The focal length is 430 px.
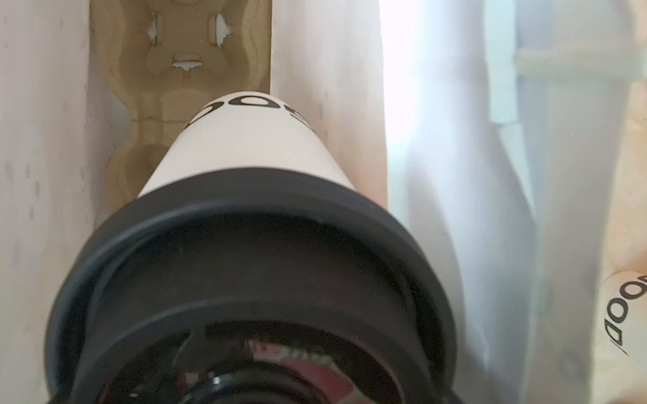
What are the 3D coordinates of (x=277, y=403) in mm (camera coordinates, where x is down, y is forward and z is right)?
(31, 76, -8)

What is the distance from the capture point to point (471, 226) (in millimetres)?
100

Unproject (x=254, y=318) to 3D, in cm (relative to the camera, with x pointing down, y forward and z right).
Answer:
(1.6, 6.8, -1.1)

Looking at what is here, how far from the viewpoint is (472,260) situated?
10.2cm

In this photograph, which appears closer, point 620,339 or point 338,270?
point 338,270

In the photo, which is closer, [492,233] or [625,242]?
[492,233]

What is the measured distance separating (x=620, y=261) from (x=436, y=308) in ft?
1.420

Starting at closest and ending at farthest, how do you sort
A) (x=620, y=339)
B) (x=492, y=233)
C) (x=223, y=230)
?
(x=223, y=230)
(x=492, y=233)
(x=620, y=339)

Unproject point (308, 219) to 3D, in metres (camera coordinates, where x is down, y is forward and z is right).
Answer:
(0.002, 0.078, -0.003)

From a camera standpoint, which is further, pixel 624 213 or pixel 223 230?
pixel 624 213

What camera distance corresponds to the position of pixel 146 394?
7.4 cm

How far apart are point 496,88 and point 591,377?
0.051 m

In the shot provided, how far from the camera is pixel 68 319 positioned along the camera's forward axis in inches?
3.17

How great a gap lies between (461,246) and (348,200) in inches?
1.46

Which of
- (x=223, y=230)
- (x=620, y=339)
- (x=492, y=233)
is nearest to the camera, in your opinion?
(x=223, y=230)

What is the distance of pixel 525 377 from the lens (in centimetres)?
9.6

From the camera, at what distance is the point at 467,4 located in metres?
0.083

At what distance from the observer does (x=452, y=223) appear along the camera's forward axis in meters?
0.105

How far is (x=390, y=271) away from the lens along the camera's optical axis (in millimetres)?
86

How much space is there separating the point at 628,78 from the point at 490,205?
0.106ft

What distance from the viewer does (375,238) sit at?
0.080 metres

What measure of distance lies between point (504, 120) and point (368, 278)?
0.122ft

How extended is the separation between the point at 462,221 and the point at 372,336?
0.130 ft
